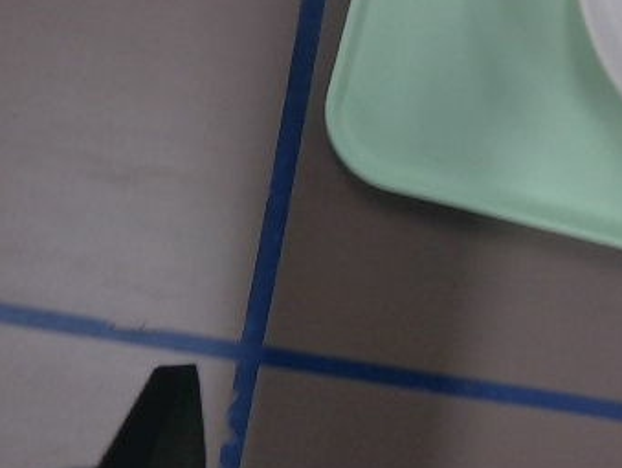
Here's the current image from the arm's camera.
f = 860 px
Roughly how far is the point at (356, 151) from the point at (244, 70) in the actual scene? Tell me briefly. From the point at (356, 151) to the point at (244, 70) it is 5.8 cm.
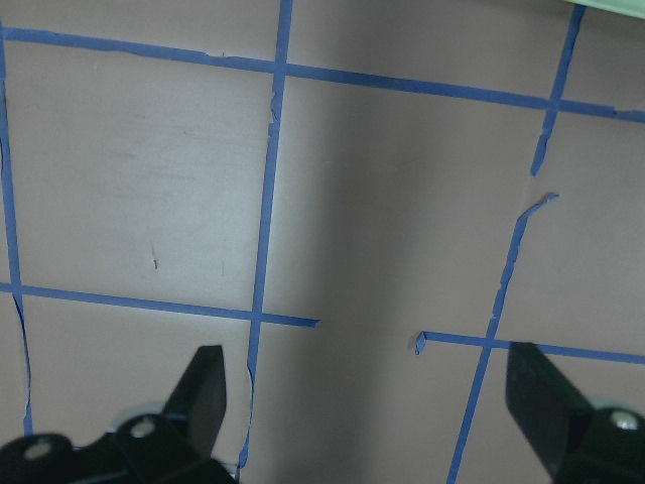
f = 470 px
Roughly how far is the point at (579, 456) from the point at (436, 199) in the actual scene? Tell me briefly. From the point at (579, 456) to the point at (436, 199) it is 36.8 cm.
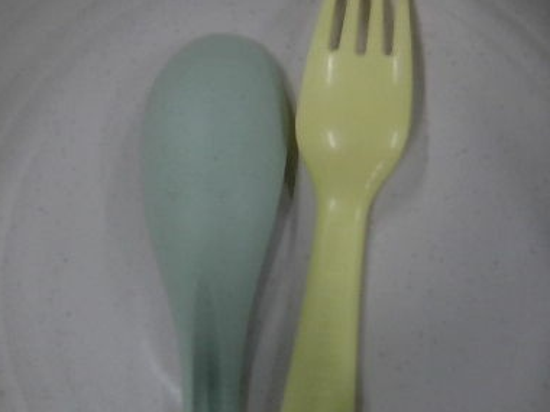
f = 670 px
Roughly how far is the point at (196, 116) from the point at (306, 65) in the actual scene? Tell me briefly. From the point at (196, 116) to the point at (306, 65) it is 3.0 cm.
